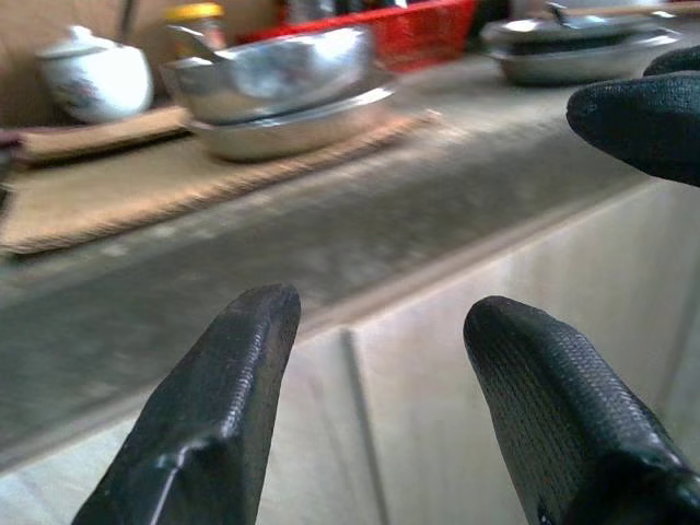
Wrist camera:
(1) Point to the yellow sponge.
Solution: Not in the image
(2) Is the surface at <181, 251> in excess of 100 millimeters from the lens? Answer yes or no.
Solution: Yes
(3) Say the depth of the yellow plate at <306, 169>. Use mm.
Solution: No yellow plate in view
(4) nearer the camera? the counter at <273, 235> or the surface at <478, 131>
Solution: The counter at <273, 235>
